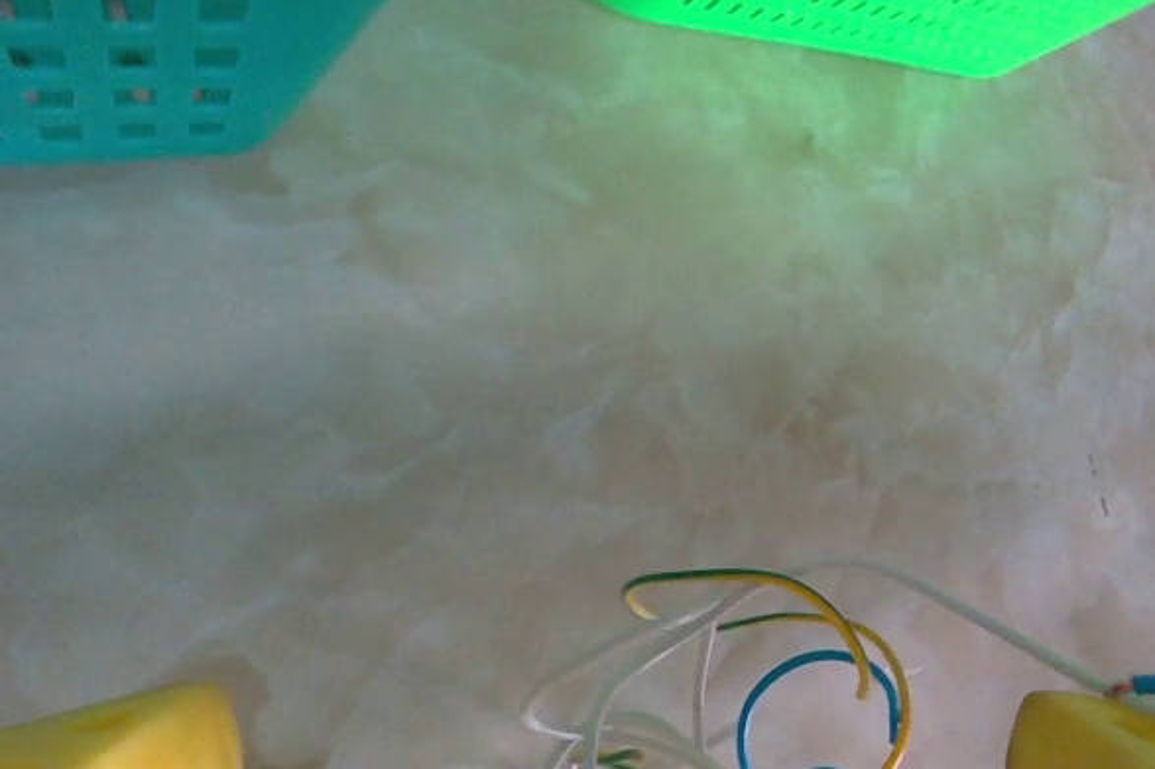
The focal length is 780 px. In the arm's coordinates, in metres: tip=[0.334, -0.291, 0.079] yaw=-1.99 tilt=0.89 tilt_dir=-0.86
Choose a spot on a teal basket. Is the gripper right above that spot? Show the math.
Teal basket: at (128, 63)
Spot straight below the gripper: (465, 717)
Error right in the picture ≈ -0.068 m
Error up in the picture ≈ 0.085 m
Picture right, in the arm's axes = (cos(yaw), sin(yaw)) = (cos(-1.99), sin(-1.99)) = (-0.407, -0.913)
Picture up, in the arm's axes = (-sin(yaw), cos(yaw)) = (0.913, -0.407)
Move = error right × picture right + error up × picture up = -0.068 × (-0.407, -0.913) + 0.085 × (0.913, -0.407) = (0.105, 0.027) m
Target = tip + move = (0.334, -0.291) + (0.105, 0.027) = (0.439, -0.264) m
Distance to move = √(0.105² + 0.027²) = 0.108 m
Lined up (within 0.02 m)? 0.108 ≥ 0.02, so no
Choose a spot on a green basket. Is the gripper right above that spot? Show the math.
Green basket: at (965, 20)
Spot straight below the gripper: (465, 717)
Error right in the picture ≈ 0.121 m
Error up in the picture ≈ 0.192 m
Picture right, in the arm's axes = (cos(yaw), sin(yaw)) = (cos(-1.99), sin(-1.99)) = (-0.407, -0.913)
Picture up, in the arm's axes = (-sin(yaw), cos(yaw)) = (0.913, -0.407)
Move = error right × picture right + error up × picture up = 0.121 × (-0.407, -0.913) + 0.192 × (0.913, -0.407) = (0.126, -0.189) m
Target = tip + move = (0.334, -0.291) + (0.126, -0.189) = (0.460, -0.480) m
Distance to move = √(0.126² + (-0.189)²) = 0.227 m
Lined up (within 0.02 m)? 0.227 ≥ 0.02, so no
